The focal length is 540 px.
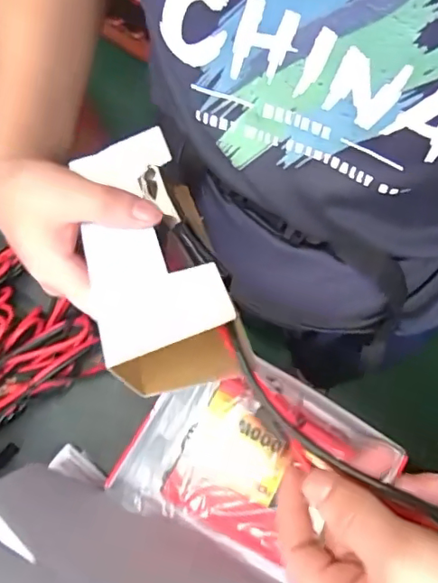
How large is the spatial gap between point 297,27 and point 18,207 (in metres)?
0.202

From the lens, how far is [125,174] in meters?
0.415

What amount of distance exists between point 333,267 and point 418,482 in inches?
6.71

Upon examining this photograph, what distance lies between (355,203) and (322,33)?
0.109 m

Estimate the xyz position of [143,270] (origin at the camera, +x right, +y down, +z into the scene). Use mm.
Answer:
(-43, -13, 312)

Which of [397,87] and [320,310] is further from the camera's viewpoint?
[320,310]

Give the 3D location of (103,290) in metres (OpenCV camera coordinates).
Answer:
(-0.065, -0.001, 0.308)

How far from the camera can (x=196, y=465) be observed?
1.904ft

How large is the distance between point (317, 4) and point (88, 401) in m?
0.550

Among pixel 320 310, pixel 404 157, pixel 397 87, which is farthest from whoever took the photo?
pixel 320 310

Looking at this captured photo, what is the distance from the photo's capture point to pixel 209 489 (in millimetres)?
573

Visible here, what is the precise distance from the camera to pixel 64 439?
0.664 meters

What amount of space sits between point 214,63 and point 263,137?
0.053 metres

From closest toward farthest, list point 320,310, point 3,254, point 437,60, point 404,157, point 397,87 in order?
1. point 437,60
2. point 397,87
3. point 404,157
4. point 320,310
5. point 3,254

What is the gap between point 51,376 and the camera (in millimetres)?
632

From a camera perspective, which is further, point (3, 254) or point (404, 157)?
point (3, 254)

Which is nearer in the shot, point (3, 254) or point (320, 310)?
point (320, 310)

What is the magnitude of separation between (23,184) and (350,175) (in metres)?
0.205

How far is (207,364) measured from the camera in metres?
0.315

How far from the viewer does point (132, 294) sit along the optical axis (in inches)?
11.92

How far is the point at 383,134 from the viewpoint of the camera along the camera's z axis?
0.283 m

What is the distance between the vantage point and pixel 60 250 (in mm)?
339

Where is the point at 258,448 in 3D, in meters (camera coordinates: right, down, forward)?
(0.044, 0.170, 0.584)
